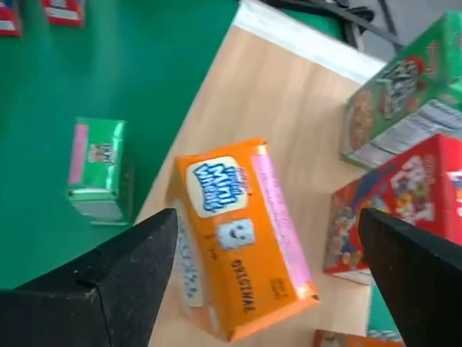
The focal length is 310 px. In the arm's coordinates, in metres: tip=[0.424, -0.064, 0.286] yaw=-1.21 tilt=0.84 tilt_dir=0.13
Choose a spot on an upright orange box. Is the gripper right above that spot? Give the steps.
Upright orange box: pixel (241, 236)
Going straight down, the gripper lands at: (267, 232)
Error right in the picture ≈ -0.009 m
Error up in the picture ≈ -0.002 m
Picture right, in the arm's axes = (cos(yaw), sin(yaw)) = (cos(-1.21), sin(-1.21)) = (0.353, -0.936)
Picture up, in the arm's axes = (-sin(yaw), cos(yaw)) = (0.936, 0.353)
Move = error right × picture right + error up × picture up = -0.009 × (0.353, -0.936) + (-0.002) × (0.936, 0.353) = (-0.005, 0.008) m
New position = tip + move = (0.424, -0.064) + (-0.005, 0.008) = (0.419, -0.056) m
Length of the move = √((-0.005)² + 0.008²) = 0.009 m
Lined up (within 0.02 m)? 0.009 < 0.02, so yes
